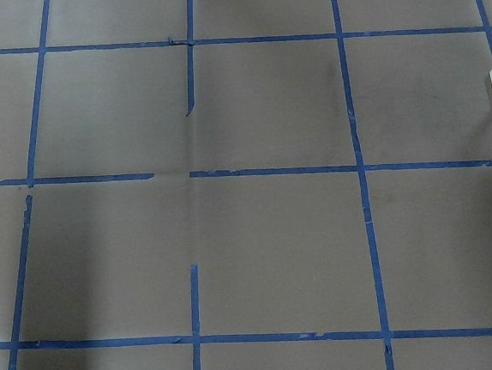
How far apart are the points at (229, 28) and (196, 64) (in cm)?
8.8
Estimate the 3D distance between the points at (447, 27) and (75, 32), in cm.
60.7
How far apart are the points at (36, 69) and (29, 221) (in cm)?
26.8
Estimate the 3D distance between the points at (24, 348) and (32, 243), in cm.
14.6
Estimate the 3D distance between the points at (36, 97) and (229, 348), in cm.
48.9
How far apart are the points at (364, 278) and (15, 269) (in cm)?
48.0
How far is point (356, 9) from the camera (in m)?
0.99
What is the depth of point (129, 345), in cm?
78.6
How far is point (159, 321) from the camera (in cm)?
79.7
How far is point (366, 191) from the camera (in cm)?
86.0
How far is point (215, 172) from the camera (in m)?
0.88
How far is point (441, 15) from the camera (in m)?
0.98
